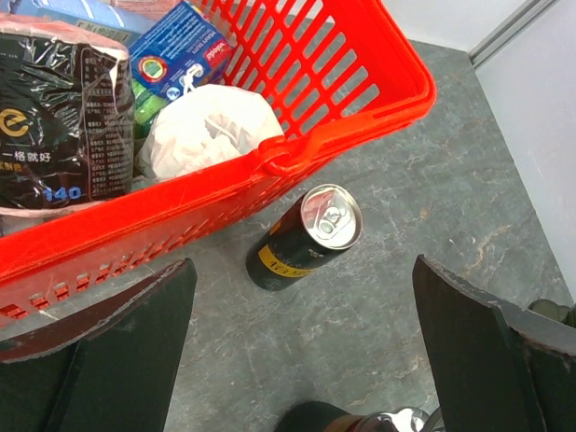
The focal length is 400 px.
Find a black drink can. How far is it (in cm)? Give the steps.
Position in the image: (304, 238)
Edges: (285, 211), (320, 267)
Size in the image = √((320 − 285)² + (267 − 211)²) = 66 px
Real size ≈ 5.3 cm
Depth = focal length × real size ÷ size in the image = 400 × 5.3 ÷ 66 = 32.1 cm
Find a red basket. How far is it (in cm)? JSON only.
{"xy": [346, 119], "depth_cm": 22.1}
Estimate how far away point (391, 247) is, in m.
0.524
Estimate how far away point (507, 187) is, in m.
0.692
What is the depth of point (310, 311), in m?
0.439
